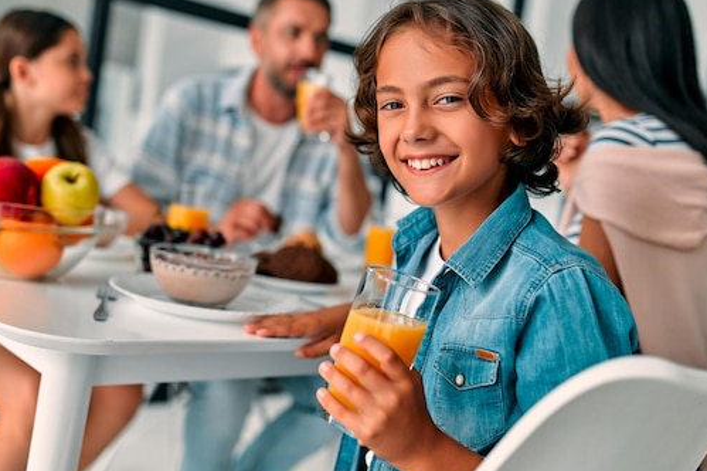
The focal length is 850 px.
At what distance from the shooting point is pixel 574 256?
1.01 metres

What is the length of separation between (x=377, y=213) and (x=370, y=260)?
792 mm

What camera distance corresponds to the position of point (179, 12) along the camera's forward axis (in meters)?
2.99

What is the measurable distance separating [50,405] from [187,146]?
1705mm

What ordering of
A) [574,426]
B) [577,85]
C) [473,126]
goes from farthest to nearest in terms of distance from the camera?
[577,85]
[473,126]
[574,426]

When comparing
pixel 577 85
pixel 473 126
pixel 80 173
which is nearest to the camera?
pixel 473 126

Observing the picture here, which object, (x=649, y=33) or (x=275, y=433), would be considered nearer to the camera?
(x=649, y=33)

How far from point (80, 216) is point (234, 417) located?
87 centimetres

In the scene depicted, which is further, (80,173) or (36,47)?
(36,47)

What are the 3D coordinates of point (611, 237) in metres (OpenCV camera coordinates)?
(0.45, 0.00, 1.51)

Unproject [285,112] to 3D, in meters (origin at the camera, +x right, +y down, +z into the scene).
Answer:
(-0.22, -0.40, 2.78)

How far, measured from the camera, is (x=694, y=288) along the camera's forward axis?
5.12 feet

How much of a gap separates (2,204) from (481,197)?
29.1 inches

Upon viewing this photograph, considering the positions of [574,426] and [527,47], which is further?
[527,47]

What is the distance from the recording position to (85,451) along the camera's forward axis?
1.62 meters

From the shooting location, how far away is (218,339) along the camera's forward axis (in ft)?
3.77

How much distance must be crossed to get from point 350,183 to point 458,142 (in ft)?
4.49

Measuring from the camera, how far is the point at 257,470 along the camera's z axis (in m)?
2.17

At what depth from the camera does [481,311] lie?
1.03 meters

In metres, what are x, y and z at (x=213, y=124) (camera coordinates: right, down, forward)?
(-0.45, -0.36, 2.68)

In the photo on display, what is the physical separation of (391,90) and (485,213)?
0.21 metres

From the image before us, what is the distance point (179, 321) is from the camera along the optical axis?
1231 millimetres

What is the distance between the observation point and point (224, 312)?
4.07 feet
